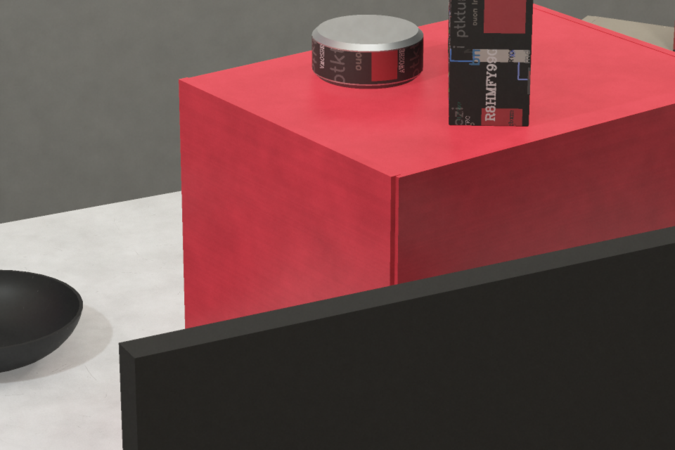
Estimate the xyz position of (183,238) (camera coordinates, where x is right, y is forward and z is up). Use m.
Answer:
(-0.120, 1.779, -0.010)

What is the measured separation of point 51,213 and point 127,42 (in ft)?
1.234

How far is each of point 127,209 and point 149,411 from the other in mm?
1084

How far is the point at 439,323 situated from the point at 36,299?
0.813 m

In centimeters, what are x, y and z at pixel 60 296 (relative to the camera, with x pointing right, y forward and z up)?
(-23.3, 191.7, -6.0)

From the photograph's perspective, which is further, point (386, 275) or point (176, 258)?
point (176, 258)

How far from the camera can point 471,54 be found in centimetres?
161.5

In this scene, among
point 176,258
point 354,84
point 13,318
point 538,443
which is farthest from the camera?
point 176,258

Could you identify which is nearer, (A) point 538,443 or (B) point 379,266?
(A) point 538,443

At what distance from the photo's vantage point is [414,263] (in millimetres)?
1571

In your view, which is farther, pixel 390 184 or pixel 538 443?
pixel 390 184

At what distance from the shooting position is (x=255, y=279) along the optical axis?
1707 mm

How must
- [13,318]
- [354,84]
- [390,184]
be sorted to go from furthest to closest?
[13,318], [354,84], [390,184]

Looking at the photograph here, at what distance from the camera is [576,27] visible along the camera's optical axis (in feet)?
6.105

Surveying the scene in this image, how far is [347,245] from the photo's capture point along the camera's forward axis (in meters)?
1.598

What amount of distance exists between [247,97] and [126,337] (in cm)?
31.1

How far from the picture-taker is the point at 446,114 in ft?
5.439

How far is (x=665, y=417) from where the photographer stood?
4.185 ft

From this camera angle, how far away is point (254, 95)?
5.567ft

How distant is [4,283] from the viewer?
194.1 cm

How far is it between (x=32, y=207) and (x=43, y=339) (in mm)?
2718

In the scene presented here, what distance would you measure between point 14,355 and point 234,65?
2.755m

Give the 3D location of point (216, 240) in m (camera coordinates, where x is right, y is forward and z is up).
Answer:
(-0.092, 1.739, -0.012)
